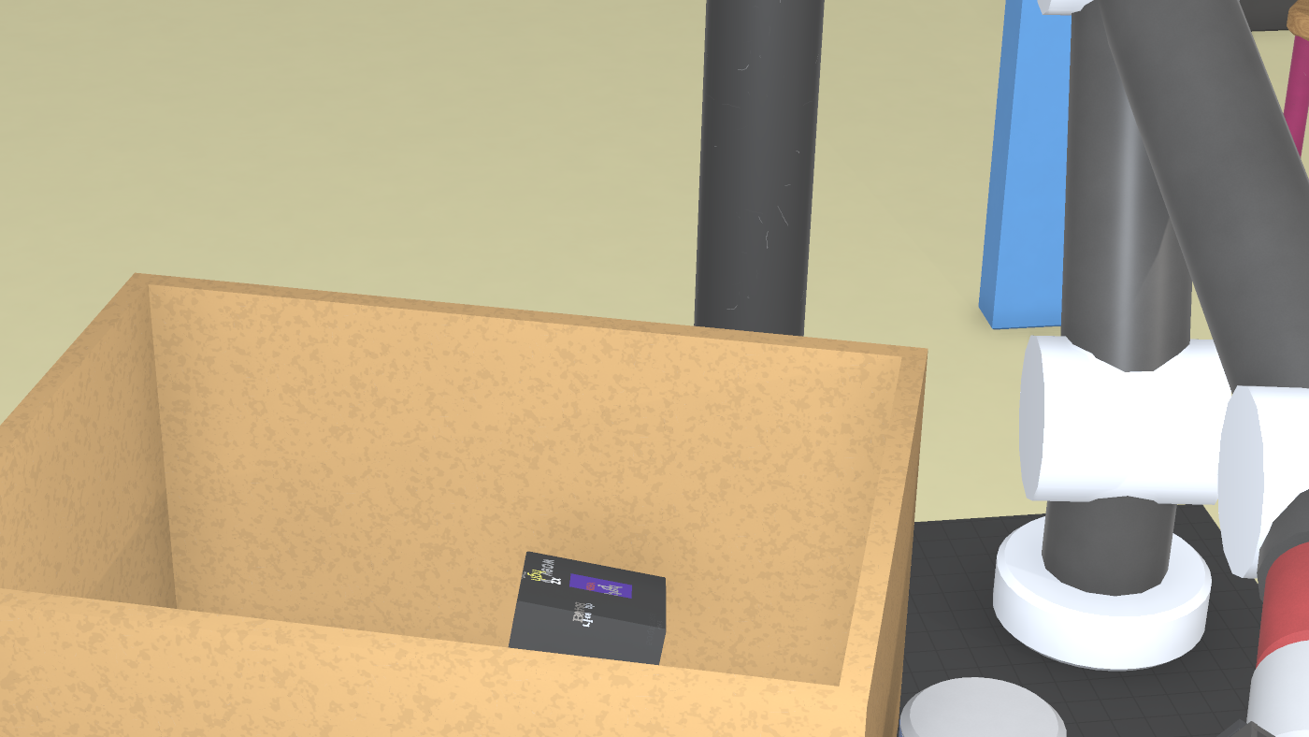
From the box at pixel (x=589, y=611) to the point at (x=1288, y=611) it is 32 centimeters.
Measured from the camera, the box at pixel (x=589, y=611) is 113 centimeters away.
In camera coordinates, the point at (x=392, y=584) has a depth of 125 centimeters.
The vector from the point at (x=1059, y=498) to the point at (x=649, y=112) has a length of 251 centimeters.
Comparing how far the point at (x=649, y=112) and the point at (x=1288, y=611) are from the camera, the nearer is the point at (x=1288, y=611).
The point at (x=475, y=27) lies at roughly 407 centimeters from the camera.
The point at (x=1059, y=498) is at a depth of 127 centimeters.
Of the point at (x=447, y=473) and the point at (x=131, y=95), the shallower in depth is the point at (x=447, y=473).
